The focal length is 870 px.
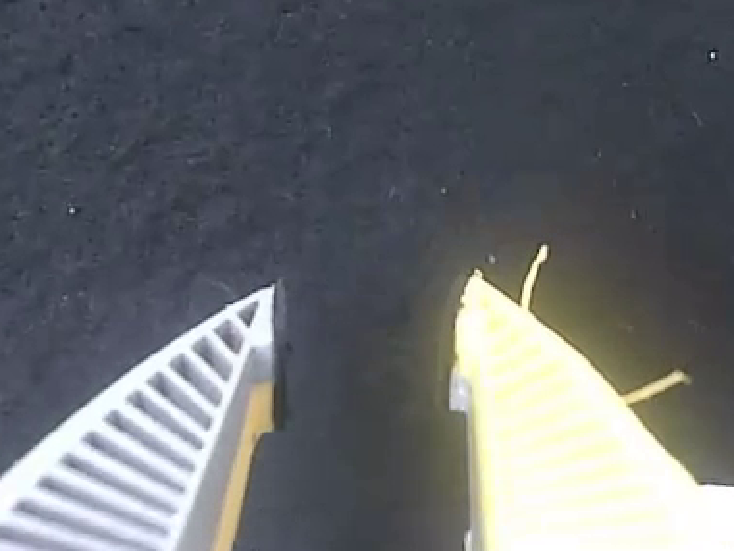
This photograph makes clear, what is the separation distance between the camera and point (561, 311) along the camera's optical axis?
180mm

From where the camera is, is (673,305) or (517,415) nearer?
(517,415)

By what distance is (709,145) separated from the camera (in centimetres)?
19.6

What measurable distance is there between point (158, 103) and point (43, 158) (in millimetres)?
25

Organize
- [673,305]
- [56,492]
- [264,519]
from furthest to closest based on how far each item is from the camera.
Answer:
1. [673,305]
2. [264,519]
3. [56,492]

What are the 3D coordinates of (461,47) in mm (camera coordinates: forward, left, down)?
(194, -21, -51)

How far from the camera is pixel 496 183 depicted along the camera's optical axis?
186 millimetres

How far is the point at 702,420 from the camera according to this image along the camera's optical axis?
17.9cm

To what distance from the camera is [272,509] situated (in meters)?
0.161

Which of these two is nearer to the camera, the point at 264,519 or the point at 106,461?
the point at 106,461

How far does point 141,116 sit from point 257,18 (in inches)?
1.34

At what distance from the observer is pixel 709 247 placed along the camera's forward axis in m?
0.189

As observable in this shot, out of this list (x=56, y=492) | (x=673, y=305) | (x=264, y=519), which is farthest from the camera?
(x=673, y=305)

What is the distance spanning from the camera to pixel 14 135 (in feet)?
0.568

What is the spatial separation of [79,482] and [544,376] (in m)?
0.050

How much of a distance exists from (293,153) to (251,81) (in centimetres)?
1.9

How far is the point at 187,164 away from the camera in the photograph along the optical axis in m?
0.177

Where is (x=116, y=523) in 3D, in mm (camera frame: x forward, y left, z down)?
(87, 24, 24)

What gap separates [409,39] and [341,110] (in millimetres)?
24

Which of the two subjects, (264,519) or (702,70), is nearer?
(264,519)

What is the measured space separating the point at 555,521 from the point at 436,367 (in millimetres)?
89

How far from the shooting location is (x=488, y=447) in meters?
0.095

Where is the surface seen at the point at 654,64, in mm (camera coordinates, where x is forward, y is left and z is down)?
(200, -66, -49)
